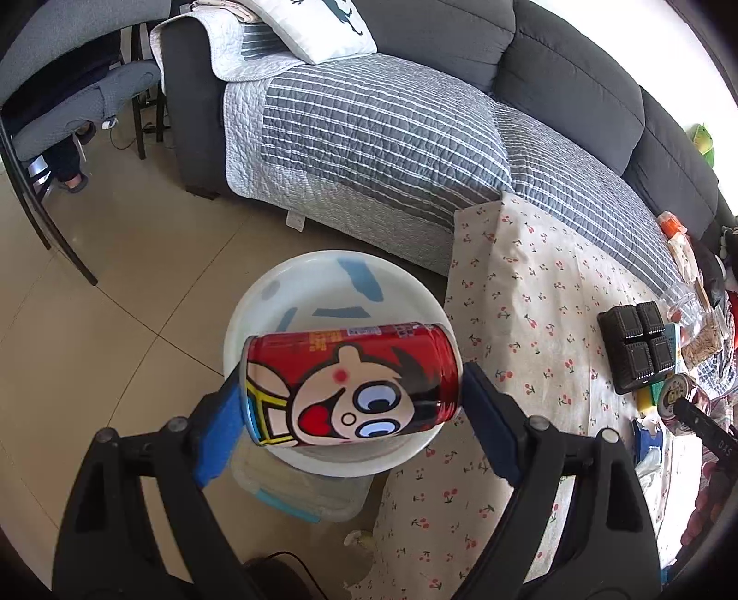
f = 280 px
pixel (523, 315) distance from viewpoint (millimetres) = 258
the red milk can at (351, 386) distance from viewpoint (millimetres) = 96
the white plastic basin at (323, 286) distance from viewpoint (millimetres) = 280
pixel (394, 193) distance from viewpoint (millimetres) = 462
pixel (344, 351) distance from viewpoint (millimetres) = 103
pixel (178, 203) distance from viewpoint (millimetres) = 678
